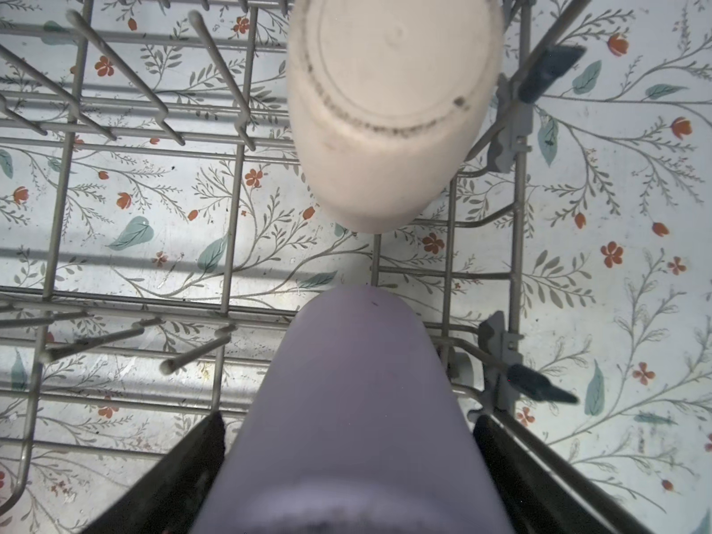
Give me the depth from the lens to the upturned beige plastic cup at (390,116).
2.8 in.
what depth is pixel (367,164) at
3.1 in.
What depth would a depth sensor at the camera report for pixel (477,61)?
2.8 in.
